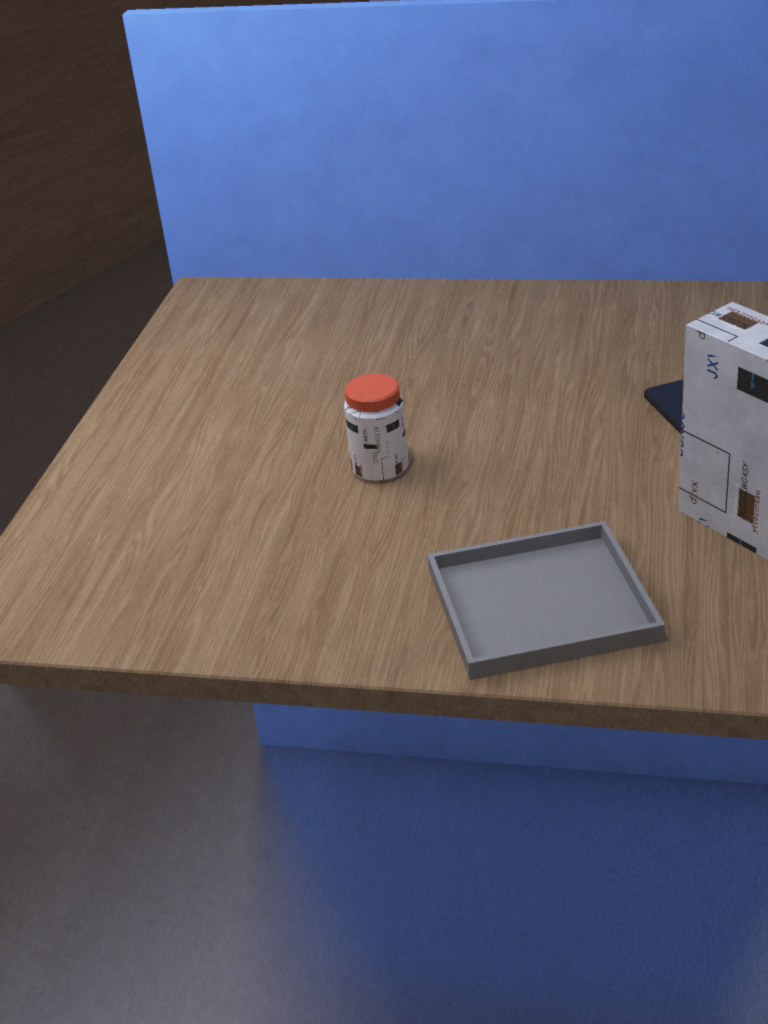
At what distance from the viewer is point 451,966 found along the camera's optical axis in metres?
2.04

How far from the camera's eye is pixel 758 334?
48.74 inches

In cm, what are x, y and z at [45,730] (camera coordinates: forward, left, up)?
(252.3, 61.0, -39.4)

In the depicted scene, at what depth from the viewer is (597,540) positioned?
1351 mm

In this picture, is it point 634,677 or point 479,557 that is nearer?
point 634,677

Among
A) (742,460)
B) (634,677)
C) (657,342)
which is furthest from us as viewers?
(657,342)

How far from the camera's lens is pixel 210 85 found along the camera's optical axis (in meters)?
1.76

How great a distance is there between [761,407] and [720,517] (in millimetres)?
143

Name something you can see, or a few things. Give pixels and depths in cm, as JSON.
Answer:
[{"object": "jar", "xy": [376, 427], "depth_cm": 142.6}]

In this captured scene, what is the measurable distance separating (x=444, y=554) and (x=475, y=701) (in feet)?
0.59

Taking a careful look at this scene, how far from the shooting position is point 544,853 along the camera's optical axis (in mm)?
2193

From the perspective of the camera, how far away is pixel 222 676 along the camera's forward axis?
4.071 ft

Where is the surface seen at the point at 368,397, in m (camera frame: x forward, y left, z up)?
(1.416, 0.016, 0.116)

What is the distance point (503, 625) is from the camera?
1.26 metres

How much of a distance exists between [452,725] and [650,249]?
91.2 centimetres

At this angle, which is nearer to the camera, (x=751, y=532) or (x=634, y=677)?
(x=634, y=677)

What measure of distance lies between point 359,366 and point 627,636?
593 mm

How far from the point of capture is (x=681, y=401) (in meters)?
1.53
